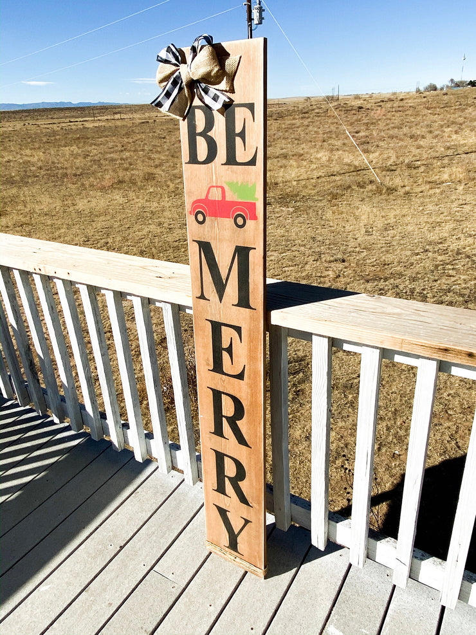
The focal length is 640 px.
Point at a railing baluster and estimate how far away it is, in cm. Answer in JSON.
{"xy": [414, 466], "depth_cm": 195.5}
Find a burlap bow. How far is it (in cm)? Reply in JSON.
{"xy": [194, 78], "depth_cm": 168.2}
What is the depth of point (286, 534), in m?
2.44
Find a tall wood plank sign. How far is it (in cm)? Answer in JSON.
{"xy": [230, 301], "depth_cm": 194.9}
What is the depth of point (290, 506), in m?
2.41
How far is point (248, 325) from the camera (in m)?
1.94
